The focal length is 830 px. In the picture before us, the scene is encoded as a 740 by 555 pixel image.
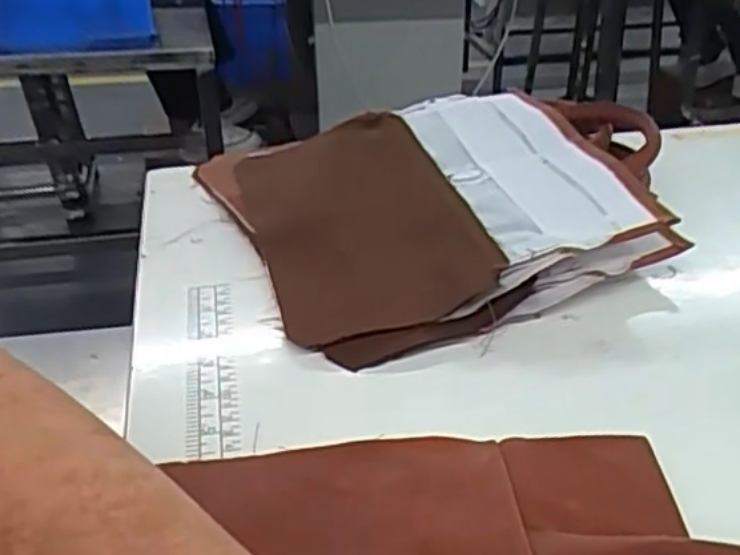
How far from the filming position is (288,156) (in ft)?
2.014

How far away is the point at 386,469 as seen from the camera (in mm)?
335

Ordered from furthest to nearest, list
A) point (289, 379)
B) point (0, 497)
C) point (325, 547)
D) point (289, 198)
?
point (289, 198) > point (289, 379) > point (325, 547) > point (0, 497)

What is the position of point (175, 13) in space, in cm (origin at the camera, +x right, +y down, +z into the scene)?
(-37.5, -51.2, 169.3)

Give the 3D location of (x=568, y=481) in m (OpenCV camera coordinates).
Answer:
(0.080, 0.082, 0.323)

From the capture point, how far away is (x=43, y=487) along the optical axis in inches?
9.11

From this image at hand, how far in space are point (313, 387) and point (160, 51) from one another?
1.131 meters

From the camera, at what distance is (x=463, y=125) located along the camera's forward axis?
0.603 m

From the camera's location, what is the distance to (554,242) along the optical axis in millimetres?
443

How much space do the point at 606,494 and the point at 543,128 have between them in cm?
30.4

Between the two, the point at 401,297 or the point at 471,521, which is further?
the point at 401,297

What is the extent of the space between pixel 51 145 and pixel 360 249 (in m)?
1.887

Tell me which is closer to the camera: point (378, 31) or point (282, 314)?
point (282, 314)

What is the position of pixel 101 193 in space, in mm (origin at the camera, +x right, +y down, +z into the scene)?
(-682, -211, 2214)

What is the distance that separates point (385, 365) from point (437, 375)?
2.7 cm

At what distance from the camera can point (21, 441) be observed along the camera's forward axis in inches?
9.53

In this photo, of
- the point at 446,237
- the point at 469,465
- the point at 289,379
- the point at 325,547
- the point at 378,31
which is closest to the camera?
the point at 325,547

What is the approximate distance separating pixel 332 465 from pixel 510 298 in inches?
5.69

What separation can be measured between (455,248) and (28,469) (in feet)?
0.901

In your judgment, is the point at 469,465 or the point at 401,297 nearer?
the point at 469,465

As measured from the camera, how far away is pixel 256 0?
2.602 m

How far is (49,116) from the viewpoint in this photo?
2174 mm

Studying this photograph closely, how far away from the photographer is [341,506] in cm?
32.0
